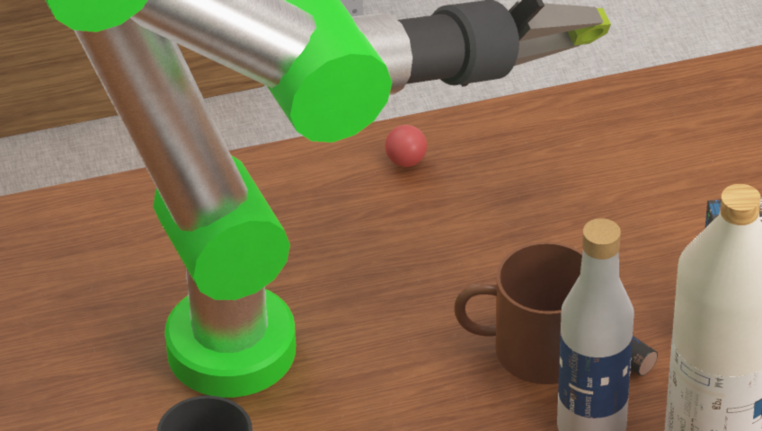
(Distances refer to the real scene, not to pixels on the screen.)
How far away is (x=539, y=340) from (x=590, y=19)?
280mm

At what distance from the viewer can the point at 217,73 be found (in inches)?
152.15

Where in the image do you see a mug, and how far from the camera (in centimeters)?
[516, 302], 237.9 centimeters

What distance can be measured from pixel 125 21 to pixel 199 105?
14.7 centimetres

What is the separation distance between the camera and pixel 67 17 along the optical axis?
1.99 meters

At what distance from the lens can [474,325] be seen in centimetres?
235.4

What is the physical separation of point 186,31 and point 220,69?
182.1cm

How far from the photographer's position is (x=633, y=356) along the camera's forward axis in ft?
7.65

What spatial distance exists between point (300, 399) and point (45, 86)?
1.55 meters

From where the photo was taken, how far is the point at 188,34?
2046 mm

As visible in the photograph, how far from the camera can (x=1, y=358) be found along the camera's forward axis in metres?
2.38

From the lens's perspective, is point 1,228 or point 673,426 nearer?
point 673,426

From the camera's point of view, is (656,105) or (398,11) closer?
(656,105)

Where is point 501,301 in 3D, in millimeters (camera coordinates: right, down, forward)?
(104, 74, 2306)

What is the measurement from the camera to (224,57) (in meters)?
2.07

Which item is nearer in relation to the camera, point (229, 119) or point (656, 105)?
point (656, 105)

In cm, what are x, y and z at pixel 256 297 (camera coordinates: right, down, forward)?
(-10.7, 7.1, 230.1)

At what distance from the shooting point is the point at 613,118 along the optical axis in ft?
8.50
